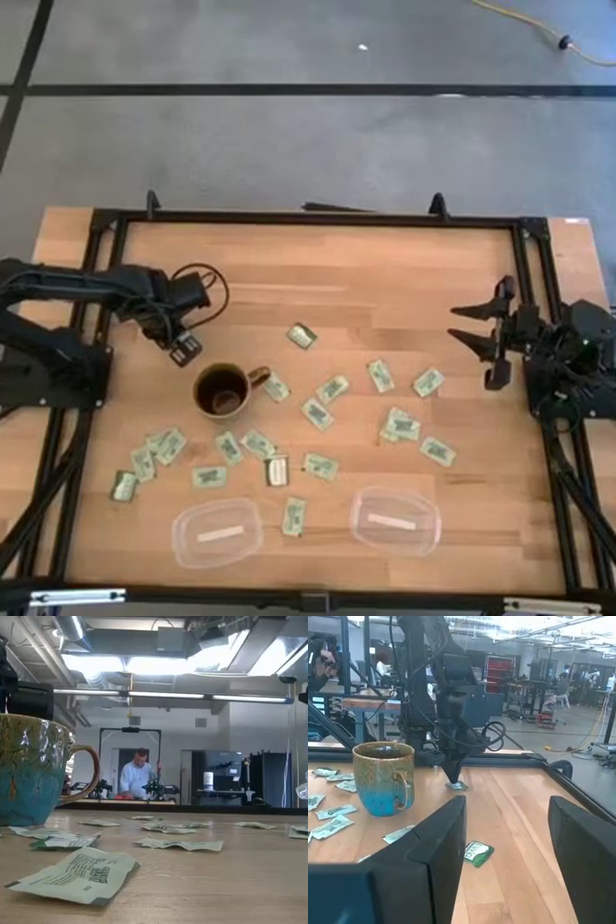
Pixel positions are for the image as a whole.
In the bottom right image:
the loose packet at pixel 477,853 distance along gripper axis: 23.8 cm
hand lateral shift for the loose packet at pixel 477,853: 1.5 cm left
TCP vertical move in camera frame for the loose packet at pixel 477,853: Down
